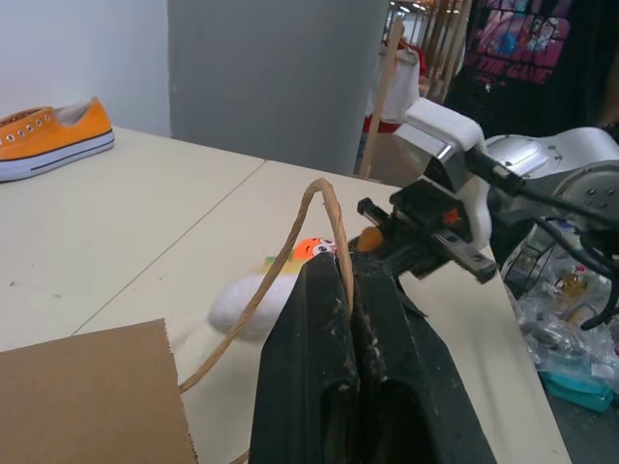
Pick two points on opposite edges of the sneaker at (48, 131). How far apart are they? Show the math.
Real size ≈ 8.3 cm
Edge pixels: (40, 107), (59, 165)
Size in the image = sqrt((59 - 40)^2 + (165 - 107)^2) = 61 px
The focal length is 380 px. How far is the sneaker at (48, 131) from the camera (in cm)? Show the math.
Distance from the camera = focal length * real size / size in the image = 380 * 8.3 / 61 = 51.7 cm
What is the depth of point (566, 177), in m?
0.253
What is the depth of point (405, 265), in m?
0.239
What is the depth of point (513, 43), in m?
0.886
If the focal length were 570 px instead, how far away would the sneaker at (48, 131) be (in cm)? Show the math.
Distance from the camera = focal length * real size / size in the image = 570 * 8.3 / 61 = 77.6 cm
